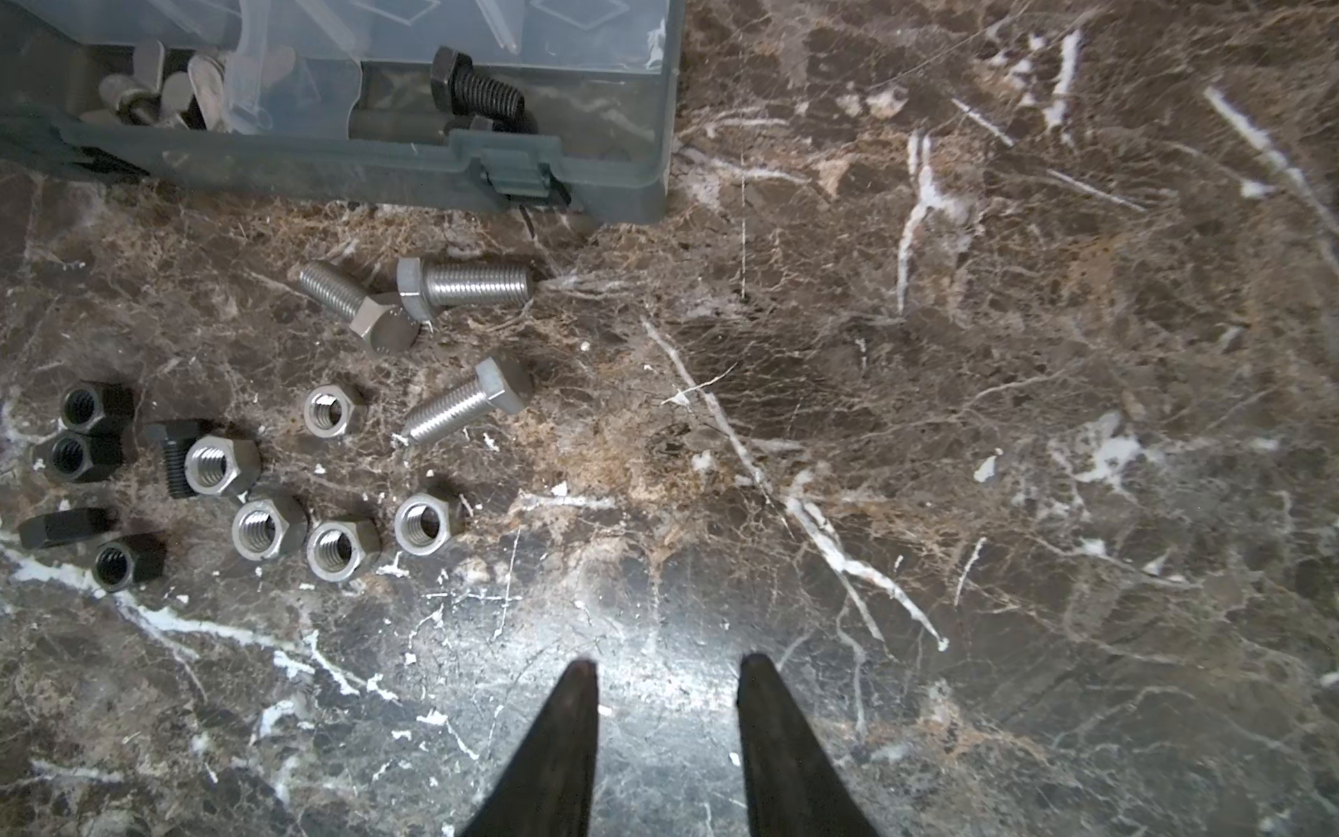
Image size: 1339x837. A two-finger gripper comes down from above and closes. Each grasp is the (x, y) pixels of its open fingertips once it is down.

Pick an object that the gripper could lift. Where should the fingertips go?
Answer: [[480, 405], [554, 368]]

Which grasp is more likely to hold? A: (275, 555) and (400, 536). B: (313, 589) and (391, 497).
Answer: B

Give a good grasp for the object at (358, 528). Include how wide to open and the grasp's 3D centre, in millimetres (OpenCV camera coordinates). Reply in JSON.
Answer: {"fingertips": [[341, 488], [366, 603]], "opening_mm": 48, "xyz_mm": [-136, 53, 205]}

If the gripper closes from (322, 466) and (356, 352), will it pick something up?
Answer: Yes

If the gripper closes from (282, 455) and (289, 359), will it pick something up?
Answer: No

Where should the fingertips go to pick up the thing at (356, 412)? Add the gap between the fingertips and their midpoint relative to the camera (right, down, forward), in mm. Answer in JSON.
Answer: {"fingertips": [[338, 462], [348, 359]], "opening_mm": 43, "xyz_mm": [-143, -2, 209]}

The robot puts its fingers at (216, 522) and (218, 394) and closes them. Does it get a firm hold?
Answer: Yes

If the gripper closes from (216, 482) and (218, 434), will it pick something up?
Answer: No

